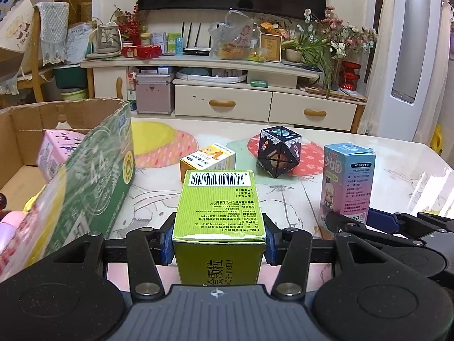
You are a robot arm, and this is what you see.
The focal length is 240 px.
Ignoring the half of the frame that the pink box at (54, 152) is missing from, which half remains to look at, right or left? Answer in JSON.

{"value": "left"}

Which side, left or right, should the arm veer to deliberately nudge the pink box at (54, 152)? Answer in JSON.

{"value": "left"}

